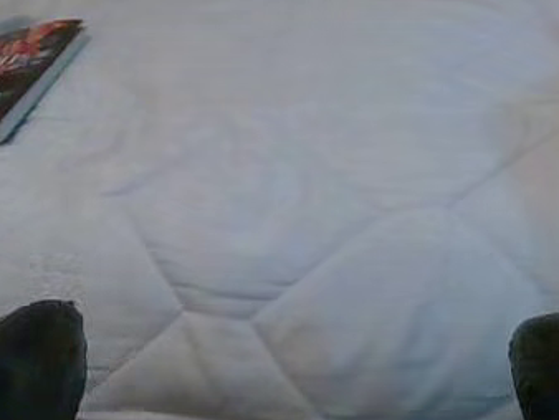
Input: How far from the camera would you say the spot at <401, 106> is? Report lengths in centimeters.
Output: Approximately 43.5cm.
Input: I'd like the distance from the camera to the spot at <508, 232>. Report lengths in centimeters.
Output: Close to 34.1cm.
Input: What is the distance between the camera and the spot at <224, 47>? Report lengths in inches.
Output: Estimated at 21.5in.
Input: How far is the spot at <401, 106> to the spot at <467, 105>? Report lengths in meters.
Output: It comes to 0.040m.
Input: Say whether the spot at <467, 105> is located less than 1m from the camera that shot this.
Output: yes
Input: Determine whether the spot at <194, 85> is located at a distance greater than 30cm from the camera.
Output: yes
